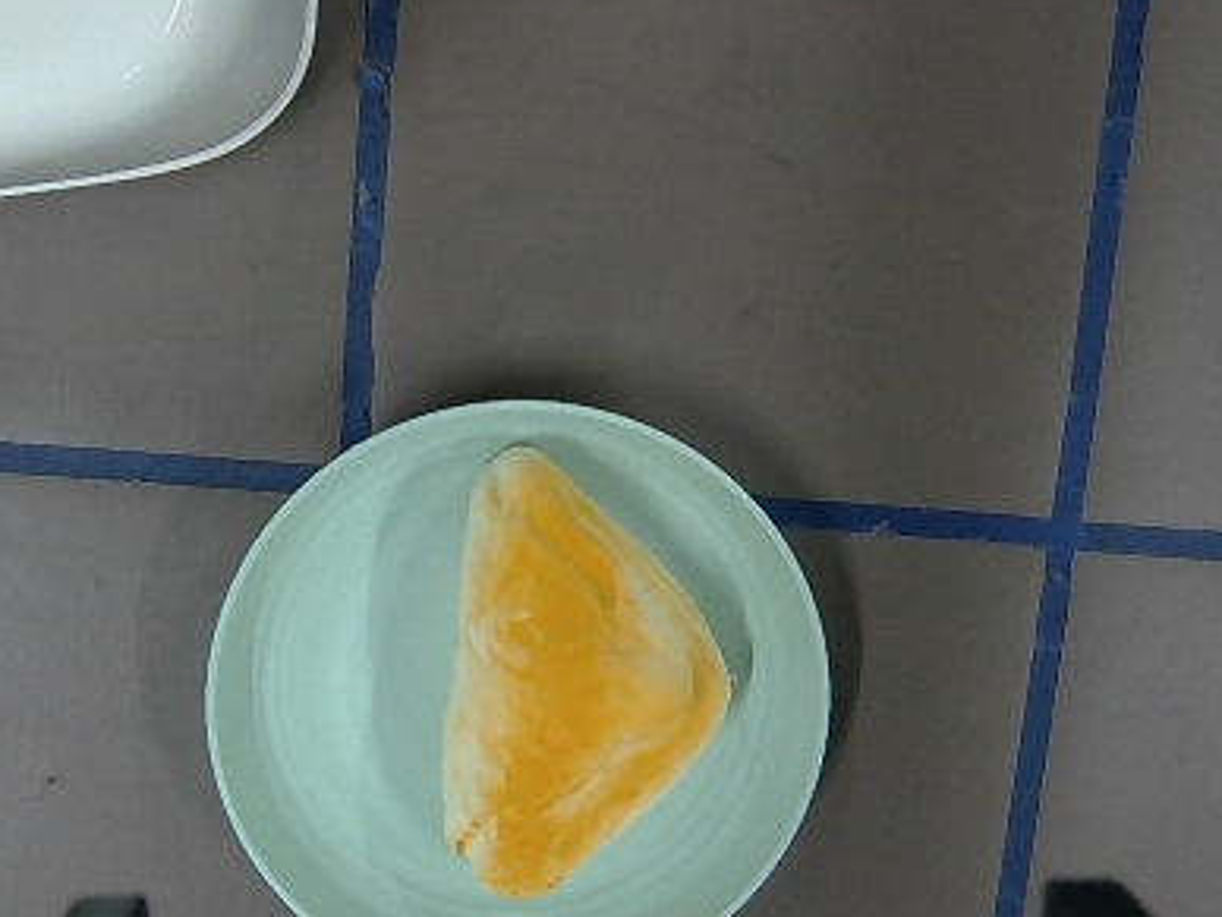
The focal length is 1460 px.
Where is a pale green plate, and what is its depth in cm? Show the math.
Location: (329, 672)
Edge pixels: (209, 699), (826, 699)
Apparent span = 826 - 209 = 617 px
Real span: about 20.0 cm
Distance from the camera = focal length * real span / apparent span = 1460 * 20.0 / 617 = 47.3 cm
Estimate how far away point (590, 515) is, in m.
0.456
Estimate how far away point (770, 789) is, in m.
0.483
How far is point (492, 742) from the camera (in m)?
0.448
